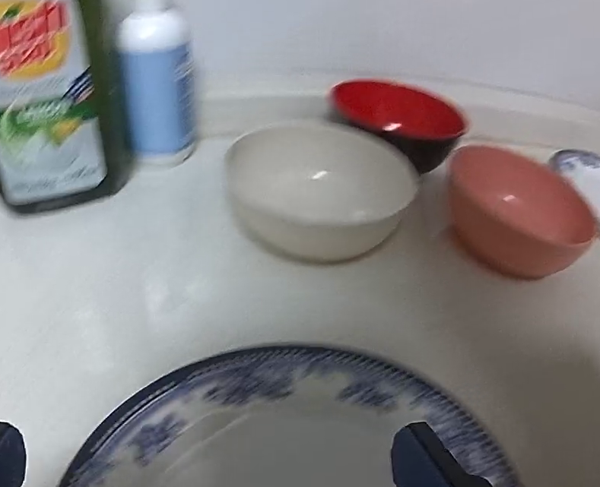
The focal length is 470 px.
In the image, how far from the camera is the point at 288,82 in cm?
43.4

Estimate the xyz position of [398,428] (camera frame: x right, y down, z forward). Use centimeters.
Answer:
(5.0, 8.7, 21.2)

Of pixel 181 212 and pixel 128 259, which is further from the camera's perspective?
pixel 181 212

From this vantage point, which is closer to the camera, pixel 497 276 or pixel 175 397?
pixel 175 397

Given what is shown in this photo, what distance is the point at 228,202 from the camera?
0.353m

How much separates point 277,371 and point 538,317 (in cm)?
19.4

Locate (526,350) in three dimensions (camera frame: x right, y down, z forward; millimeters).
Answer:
(149, 63, 271)

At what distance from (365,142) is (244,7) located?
0.166 meters

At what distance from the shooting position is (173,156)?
0.381 m

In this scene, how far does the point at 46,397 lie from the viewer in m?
0.204

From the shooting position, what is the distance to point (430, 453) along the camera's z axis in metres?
0.090

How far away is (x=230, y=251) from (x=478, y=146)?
220 mm

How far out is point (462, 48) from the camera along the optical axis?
1.471ft

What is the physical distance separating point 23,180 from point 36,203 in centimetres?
2.5

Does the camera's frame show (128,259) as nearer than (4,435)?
No

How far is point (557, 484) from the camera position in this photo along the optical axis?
7.83 inches

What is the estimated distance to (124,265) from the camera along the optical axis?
288 mm

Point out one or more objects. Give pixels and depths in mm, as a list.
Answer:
- soap bottles (31, 84): 256 mm
